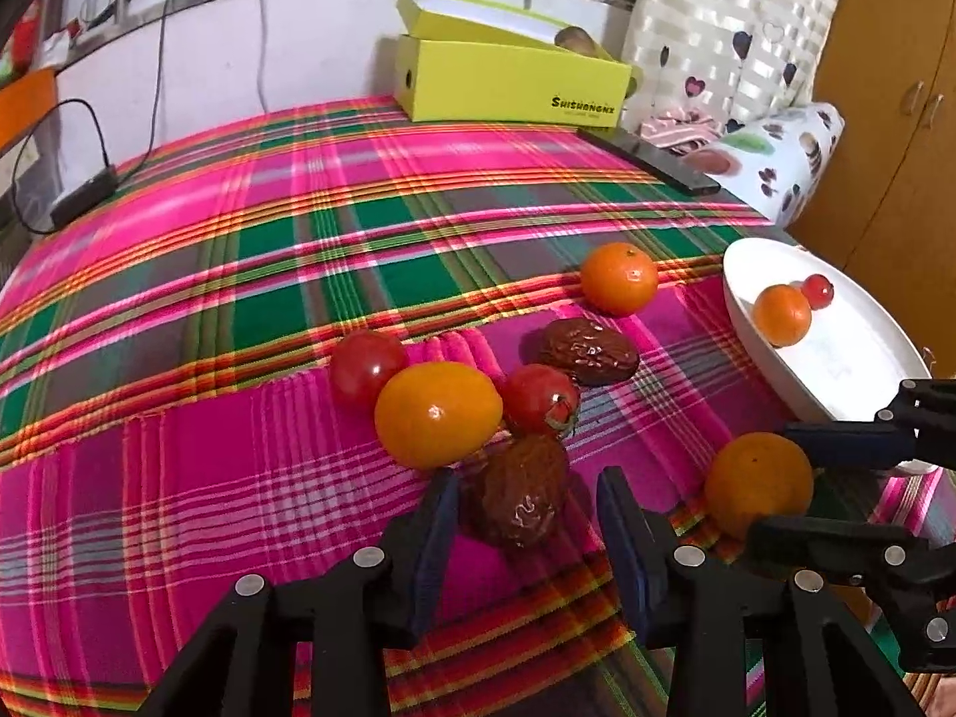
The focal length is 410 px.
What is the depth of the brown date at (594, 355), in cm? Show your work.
True size ~ 4.0 cm
Edge pixels: (543, 331), (634, 374)
Size in pixels = sqrt((634 - 543)**2 + (374 - 331)**2) = 101 px
Depth = focal length * true size / size in pixels = 410 * 4.0 / 101 = 16.2 cm
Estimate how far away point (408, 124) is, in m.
0.36
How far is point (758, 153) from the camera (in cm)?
50.1
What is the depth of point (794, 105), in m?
0.69
